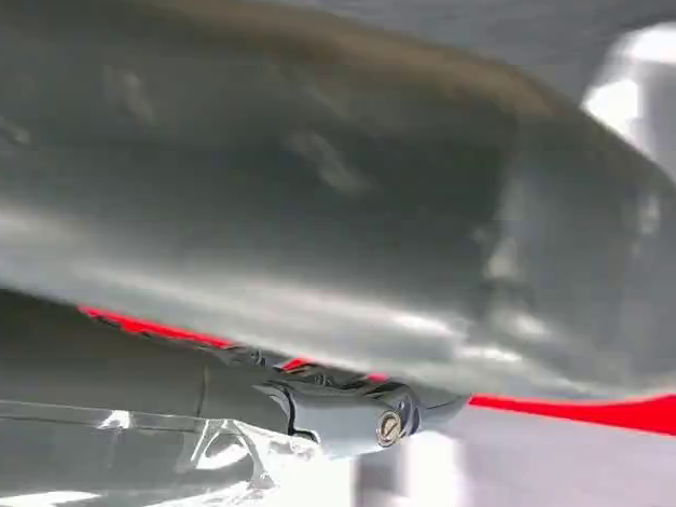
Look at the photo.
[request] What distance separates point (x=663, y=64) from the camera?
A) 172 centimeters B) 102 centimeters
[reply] B)
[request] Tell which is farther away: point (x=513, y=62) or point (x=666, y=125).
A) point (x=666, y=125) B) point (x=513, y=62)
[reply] B)
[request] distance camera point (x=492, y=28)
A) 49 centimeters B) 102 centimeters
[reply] B)
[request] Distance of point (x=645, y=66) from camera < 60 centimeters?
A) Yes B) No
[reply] B)
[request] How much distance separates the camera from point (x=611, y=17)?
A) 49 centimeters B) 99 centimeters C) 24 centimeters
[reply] B)
